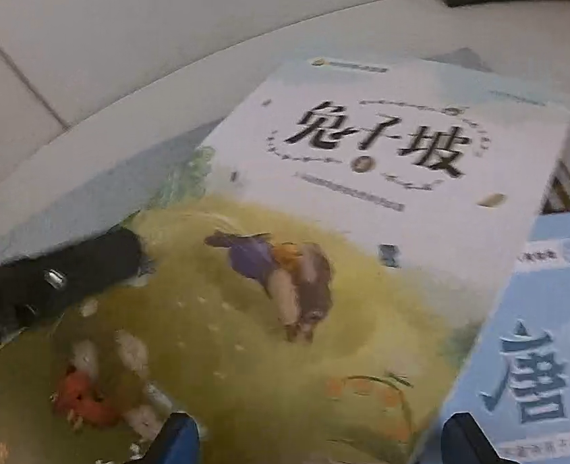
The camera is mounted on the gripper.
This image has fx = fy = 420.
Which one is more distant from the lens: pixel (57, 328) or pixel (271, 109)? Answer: pixel (271, 109)
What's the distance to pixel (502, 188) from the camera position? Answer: 147 millimeters
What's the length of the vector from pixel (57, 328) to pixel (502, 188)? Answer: 208 millimeters
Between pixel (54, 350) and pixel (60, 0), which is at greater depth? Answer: pixel (60, 0)
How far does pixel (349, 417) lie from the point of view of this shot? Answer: 117 millimeters
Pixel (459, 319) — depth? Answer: 125 millimeters
